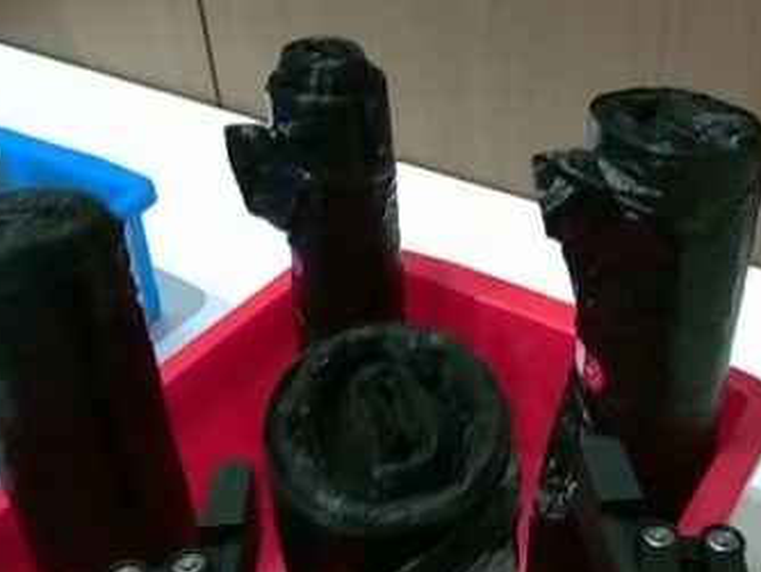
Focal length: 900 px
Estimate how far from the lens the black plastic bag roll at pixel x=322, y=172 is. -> 28.2cm.
